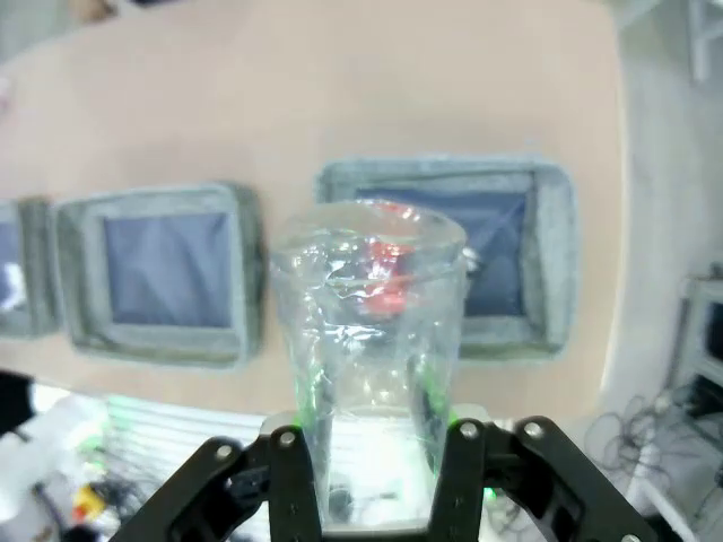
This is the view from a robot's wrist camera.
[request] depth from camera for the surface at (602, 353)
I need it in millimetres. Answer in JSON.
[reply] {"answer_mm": 512}
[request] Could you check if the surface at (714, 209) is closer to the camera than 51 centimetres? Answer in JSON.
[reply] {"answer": false}
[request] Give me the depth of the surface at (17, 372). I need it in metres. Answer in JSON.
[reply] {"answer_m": 0.592}
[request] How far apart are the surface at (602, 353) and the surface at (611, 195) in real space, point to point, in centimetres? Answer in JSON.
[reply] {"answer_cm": 22.1}
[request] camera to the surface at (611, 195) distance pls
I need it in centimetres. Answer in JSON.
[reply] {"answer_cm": 47.1}
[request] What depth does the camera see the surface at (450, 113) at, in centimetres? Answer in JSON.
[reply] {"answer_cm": 47.1}
